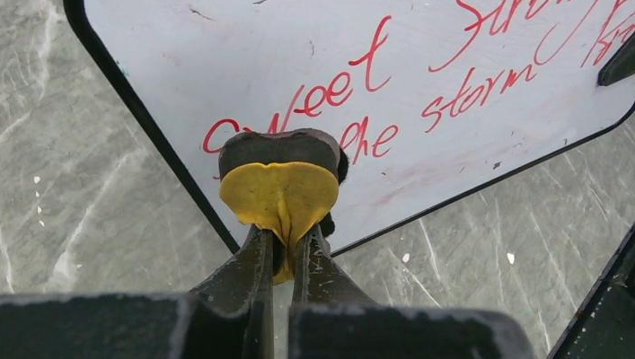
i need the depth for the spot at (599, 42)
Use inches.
8.6 inches from the camera.
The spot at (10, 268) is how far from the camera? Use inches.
Maybe 8.5 inches.
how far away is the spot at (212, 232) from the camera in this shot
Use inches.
10.4 inches or so.
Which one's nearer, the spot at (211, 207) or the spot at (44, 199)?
The spot at (211, 207), by the look of it.
